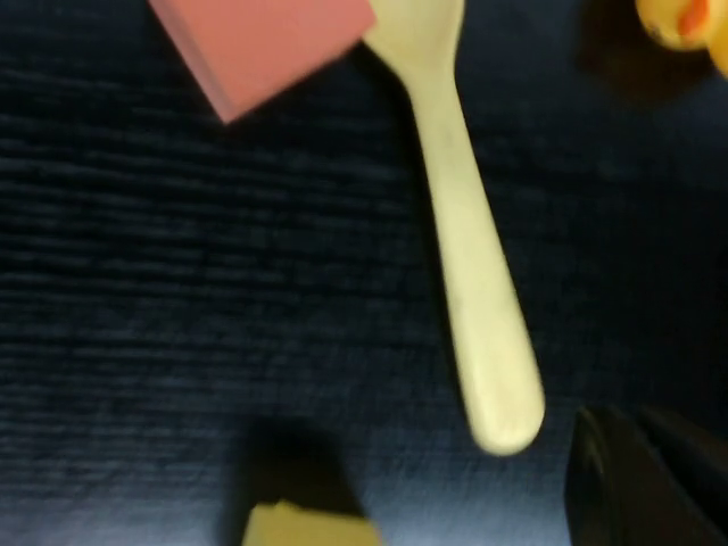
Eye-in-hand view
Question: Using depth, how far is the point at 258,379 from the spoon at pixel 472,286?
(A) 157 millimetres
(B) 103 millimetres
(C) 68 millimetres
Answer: (C)

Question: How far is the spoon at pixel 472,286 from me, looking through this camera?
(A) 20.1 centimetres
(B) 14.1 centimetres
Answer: (A)

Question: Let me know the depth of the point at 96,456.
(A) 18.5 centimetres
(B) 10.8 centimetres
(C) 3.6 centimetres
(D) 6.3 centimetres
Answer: (A)

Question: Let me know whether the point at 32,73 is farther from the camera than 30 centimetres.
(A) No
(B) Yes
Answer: (A)

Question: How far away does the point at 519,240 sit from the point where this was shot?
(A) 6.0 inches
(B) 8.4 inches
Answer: (B)

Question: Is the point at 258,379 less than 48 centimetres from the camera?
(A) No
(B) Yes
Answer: (B)

